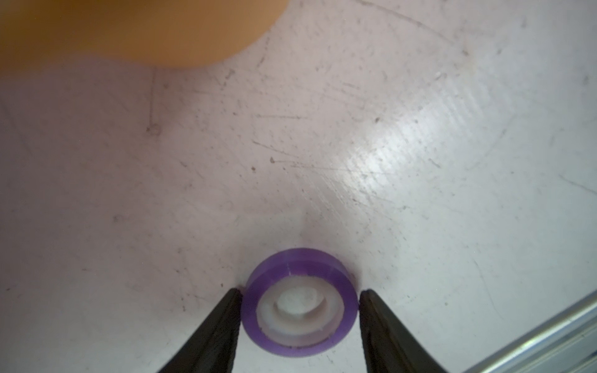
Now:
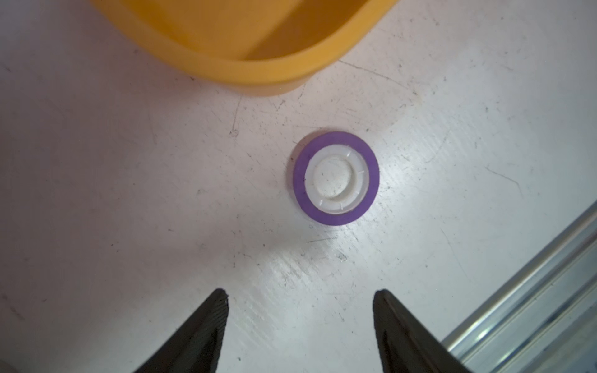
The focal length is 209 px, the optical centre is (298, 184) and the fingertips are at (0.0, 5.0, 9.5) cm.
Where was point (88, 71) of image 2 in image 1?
out of view
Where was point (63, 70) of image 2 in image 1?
out of view
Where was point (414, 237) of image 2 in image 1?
[434, 270]
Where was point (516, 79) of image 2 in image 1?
out of view
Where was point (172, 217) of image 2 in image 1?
[84, 253]
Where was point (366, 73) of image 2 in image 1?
[381, 15]
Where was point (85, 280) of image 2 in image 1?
out of view
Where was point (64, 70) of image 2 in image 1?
out of view
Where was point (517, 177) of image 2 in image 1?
out of view
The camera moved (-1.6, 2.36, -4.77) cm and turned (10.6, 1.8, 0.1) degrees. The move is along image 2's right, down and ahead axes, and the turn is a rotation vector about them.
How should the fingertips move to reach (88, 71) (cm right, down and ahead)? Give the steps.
In image 1: out of view, so can't triangulate
Depth by eye ≈ 11.0 cm
Right of the camera ≈ -11.1 cm
Down from the camera ≈ -5.6 cm
From the fingertips = (right, down, depth) - fingertips = (-11.1, -5.6, 11.0) - (0.0, 5.0, 9.5) = (-11.1, -10.6, 1.5) cm
Between the fingers? no
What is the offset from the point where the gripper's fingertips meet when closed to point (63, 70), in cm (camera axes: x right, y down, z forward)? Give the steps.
In image 1: out of view, so can't triangulate
Depth by eye ≈ 10.9 cm
Right of the camera ≈ -12.3 cm
Down from the camera ≈ -5.6 cm
From the fingertips = (right, down, depth) - fingertips = (-12.3, -5.6, 10.9) - (0.0, 5.0, 9.5) = (-12.3, -10.6, 1.4) cm
Between the fingers? no
